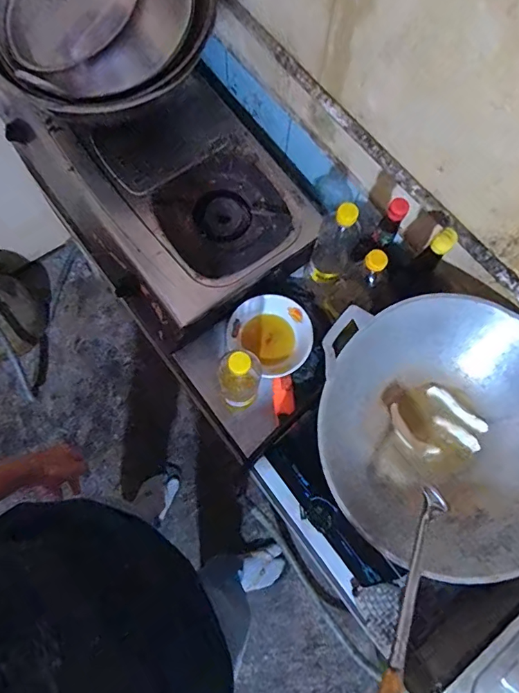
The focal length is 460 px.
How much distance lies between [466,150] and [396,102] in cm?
13.4

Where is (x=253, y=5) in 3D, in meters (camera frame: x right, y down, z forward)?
(-0.011, -0.615, 0.833)

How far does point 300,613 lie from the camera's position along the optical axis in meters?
1.296

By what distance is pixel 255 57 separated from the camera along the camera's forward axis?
915 mm

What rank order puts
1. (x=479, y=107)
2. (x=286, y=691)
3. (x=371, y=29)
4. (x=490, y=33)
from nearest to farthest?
(x=490, y=33), (x=479, y=107), (x=371, y=29), (x=286, y=691)

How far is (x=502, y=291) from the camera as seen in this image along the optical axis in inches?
28.93

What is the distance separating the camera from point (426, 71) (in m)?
0.625

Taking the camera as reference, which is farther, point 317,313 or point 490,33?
point 317,313

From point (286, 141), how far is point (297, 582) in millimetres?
1150

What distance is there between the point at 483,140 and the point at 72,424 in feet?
4.156

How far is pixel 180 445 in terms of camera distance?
139.0 centimetres

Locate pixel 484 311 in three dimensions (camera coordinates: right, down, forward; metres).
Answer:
(0.347, -0.054, 0.710)

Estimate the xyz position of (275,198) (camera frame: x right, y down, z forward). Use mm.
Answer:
(29, -276, 863)

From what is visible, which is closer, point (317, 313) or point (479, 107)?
point (479, 107)

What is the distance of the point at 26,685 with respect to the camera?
0.925 ft

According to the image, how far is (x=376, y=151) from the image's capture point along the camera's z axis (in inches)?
29.90

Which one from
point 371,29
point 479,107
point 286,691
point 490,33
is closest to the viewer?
point 490,33

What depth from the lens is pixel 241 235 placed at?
0.848 meters

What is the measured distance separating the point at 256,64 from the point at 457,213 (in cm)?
52.5

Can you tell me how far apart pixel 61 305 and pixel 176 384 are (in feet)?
1.415

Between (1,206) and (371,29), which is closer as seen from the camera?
(371,29)

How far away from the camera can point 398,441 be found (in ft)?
2.377

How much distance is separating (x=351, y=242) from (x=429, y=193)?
0.153 metres
